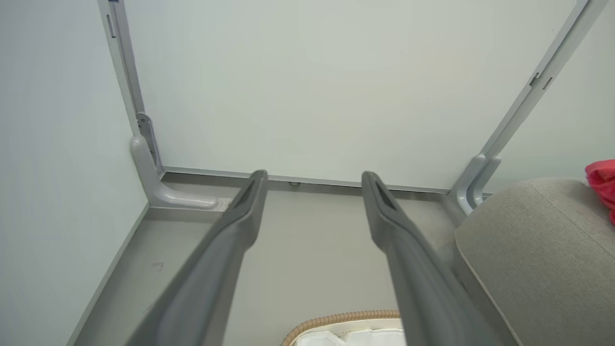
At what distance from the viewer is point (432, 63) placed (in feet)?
1.79

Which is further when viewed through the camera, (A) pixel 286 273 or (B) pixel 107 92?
(A) pixel 286 273

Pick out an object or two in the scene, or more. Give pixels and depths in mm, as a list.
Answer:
- seat [528,250]: 410 mm

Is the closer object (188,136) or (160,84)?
(160,84)

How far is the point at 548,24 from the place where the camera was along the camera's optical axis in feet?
1.69

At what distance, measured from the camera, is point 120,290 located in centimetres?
45.8

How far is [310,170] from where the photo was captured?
0.70 m

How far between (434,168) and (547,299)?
43.9cm

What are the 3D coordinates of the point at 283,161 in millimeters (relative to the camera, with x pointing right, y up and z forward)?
(-75, 11, 675)

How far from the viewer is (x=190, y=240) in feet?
1.88

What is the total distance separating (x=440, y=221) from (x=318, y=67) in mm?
658

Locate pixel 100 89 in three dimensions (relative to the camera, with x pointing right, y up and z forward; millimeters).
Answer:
(-323, 117, 344)

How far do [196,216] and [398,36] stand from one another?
2.188ft

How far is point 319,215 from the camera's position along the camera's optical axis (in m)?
0.72

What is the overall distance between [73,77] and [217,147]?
0.35 meters

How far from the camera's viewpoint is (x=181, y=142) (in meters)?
0.60

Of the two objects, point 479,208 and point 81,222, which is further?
point 479,208

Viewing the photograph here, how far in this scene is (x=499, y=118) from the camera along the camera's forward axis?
66.1 cm
